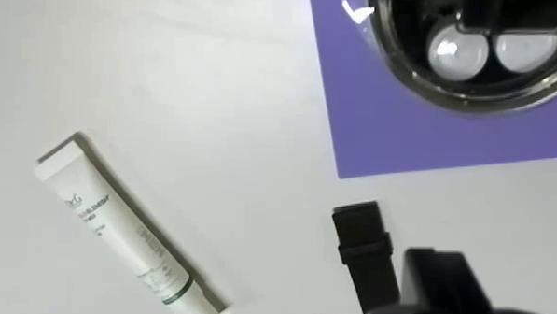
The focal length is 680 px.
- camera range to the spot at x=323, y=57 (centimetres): 34.2
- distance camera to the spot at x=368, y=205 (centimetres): 37.7
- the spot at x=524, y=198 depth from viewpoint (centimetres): 36.6
